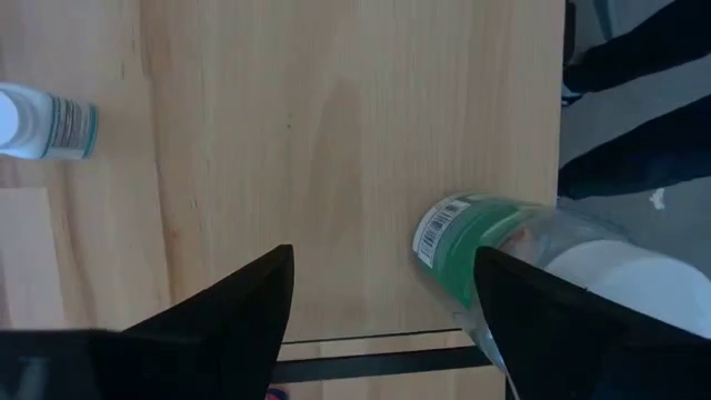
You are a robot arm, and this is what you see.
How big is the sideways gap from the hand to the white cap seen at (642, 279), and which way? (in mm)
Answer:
Maybe 69 millimetres right.
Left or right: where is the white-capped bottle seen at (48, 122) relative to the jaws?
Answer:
Left.
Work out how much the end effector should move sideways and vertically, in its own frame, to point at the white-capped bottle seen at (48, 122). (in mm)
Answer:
You'd move 232 millimetres left and 23 millimetres up.
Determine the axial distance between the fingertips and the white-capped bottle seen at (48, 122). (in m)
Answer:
Roughly 0.162 metres ahead of the tips.
